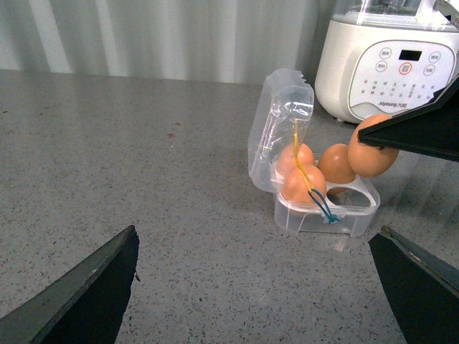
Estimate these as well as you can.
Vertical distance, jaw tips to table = 11.8 cm
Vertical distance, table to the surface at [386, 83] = 8.8 cm
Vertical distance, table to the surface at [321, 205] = 3.7 cm
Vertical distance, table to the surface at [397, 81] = 9.2 cm
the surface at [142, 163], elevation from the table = 0.0 cm
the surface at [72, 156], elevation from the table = 0.0 cm
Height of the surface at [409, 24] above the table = 16.9 cm
